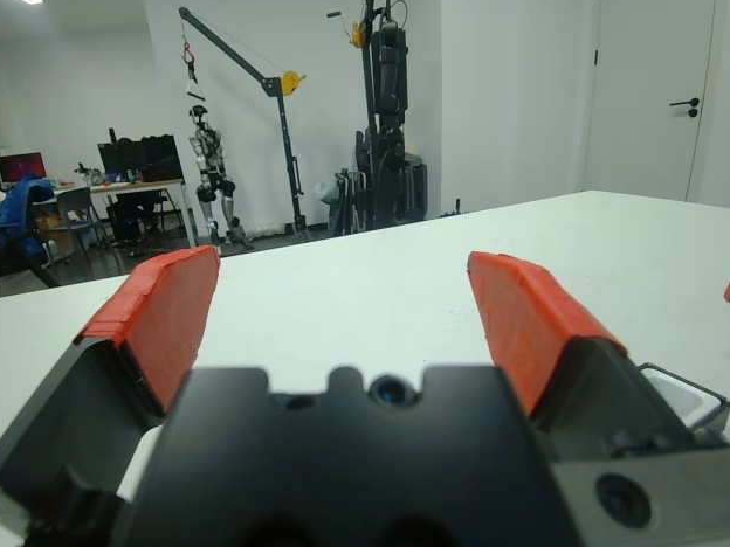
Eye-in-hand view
Q: Work out whether the point at 335,125 or the point at 387,166 is the more distant one.
A: point at 335,125
Q: Work out how far the point at 26,52 is from the camera's viewpoint. (in cm)
A: 265
Q: Looking at this photo, what's the depth of the point at 545,47? (in cm)
A: 255
Q: From this vantage point, how far off is the point at 70,90? (in cm)
A: 283
